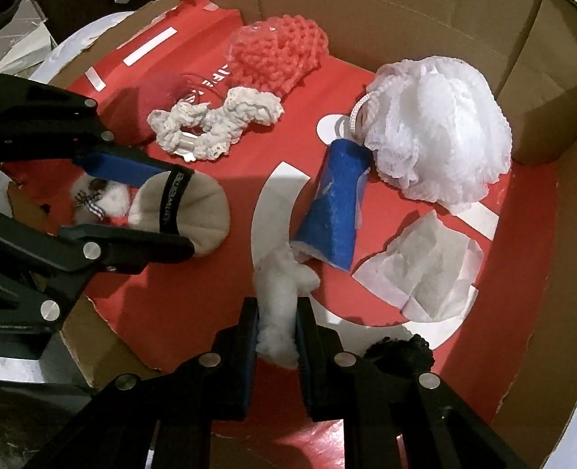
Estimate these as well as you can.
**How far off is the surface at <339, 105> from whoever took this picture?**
18cm

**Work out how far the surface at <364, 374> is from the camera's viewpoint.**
7cm

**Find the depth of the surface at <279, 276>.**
11cm

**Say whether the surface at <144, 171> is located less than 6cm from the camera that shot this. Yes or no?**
No

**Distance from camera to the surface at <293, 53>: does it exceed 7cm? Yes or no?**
Yes

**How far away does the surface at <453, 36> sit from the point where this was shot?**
12cm

